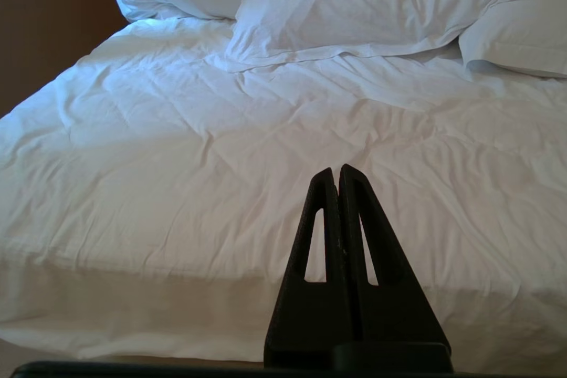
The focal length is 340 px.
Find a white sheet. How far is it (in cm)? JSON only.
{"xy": [144, 169], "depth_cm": 62.2}
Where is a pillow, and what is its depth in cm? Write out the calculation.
Pixel: (295, 30)
Opposite edges: (233, 35), (457, 35)
Apparent size = 457 - 233 = 224 px
True size ≈ 62.1 cm
Depth = focal length * true size / apparent size = 340 * 62.1 / 224 = 94.3 cm
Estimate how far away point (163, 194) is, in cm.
57.6
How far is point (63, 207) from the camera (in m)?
0.564
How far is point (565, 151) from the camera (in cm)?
62.8
